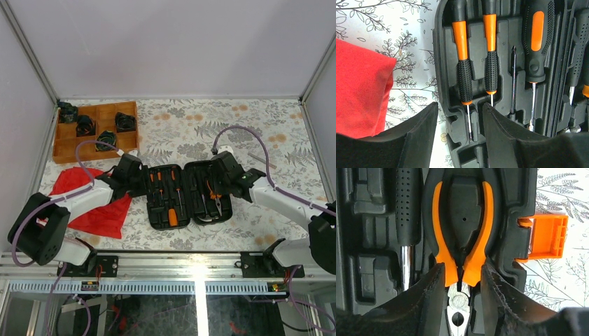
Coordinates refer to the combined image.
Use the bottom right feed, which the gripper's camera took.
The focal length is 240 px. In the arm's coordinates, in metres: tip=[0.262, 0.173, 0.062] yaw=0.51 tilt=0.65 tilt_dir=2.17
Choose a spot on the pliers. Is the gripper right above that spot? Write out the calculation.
Pliers: pixel (459, 300)
Where the gripper would land: (465, 253)
Gap right in the picture ≈ -0.005 m
Gap up in the picture ≈ -0.036 m
Picture right, in the arm's axes = (cos(yaw), sin(yaw)) = (cos(0.51), sin(0.51)) = (0.873, 0.488)
Picture up, in the arm's axes = (-sin(yaw), cos(yaw)) = (-0.488, 0.873)
Move = gap right · picture right + gap up · picture up = -0.005 · (0.873, 0.488) + (-0.036) · (-0.488, 0.873) = (0.013, -0.034) m
New position = tip + move = (0.262, 0.173) + (0.013, -0.034) = (0.275, 0.139) m
Distance to move = √(0.013² + (-0.034)²) = 0.036 m
Lined up (within 0.02 m)? 0.036 ≥ 0.02, so no
